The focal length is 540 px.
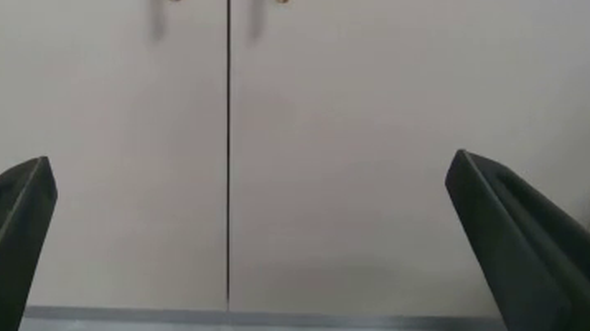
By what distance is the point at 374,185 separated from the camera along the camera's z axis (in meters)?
0.507

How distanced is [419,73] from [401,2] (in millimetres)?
62

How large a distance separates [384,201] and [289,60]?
0.177 m

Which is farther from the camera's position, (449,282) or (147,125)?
(449,282)

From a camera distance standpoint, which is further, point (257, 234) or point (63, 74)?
point (257, 234)

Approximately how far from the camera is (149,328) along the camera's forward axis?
2.346 feet

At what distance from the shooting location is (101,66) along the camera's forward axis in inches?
16.67

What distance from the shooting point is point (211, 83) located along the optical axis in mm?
431

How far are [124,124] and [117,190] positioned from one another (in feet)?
0.266

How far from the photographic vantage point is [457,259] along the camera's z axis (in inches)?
23.10

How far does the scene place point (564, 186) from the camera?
0.532 meters

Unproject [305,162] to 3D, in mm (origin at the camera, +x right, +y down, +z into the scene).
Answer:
(8, -2, 483)

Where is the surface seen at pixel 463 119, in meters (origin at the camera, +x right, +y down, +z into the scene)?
(0.135, -0.037, 0.469)

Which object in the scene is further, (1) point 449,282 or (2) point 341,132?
(1) point 449,282

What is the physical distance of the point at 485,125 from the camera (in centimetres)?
47.5

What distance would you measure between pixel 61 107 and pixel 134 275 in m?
0.234

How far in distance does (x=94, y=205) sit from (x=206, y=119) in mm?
164

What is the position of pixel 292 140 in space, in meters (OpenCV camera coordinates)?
(-0.004, -0.021, 0.465)

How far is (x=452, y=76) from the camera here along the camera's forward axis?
440 mm

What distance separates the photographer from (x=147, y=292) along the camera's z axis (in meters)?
0.623

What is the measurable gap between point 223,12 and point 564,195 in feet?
1.183
